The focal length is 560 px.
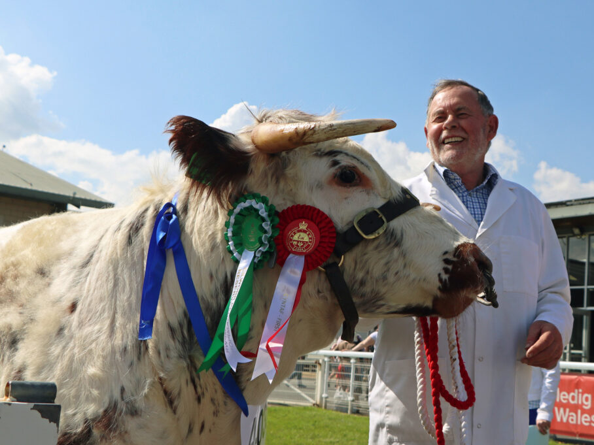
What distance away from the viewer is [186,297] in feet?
7.11

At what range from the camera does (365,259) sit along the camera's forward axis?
2.34 meters

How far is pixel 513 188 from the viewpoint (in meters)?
3.55

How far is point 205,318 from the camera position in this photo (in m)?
2.18

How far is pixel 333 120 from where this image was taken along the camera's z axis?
252cm

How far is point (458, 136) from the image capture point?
357 centimetres

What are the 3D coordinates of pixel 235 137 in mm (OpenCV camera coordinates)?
(-259, -360, 2375)

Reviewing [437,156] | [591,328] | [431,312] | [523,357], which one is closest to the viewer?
[431,312]

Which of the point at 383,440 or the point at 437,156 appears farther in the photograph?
the point at 437,156

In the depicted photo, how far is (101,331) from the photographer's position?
2.08 m

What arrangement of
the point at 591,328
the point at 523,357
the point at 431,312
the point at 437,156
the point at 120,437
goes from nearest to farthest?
the point at 120,437 → the point at 431,312 → the point at 523,357 → the point at 437,156 → the point at 591,328

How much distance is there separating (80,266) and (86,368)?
463mm

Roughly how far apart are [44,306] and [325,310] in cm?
111

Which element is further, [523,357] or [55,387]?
[523,357]

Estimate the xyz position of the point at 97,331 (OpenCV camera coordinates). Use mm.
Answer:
(-735, 403, 2082)

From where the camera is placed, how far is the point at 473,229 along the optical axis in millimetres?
3276

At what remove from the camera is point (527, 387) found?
321 cm

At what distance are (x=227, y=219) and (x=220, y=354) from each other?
53 cm

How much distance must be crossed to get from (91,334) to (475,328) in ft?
6.69

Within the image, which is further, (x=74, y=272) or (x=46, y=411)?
(x=74, y=272)

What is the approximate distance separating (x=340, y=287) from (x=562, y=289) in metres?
1.75

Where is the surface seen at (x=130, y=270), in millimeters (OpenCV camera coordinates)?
(-653, 190, 2212)

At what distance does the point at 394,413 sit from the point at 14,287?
204cm
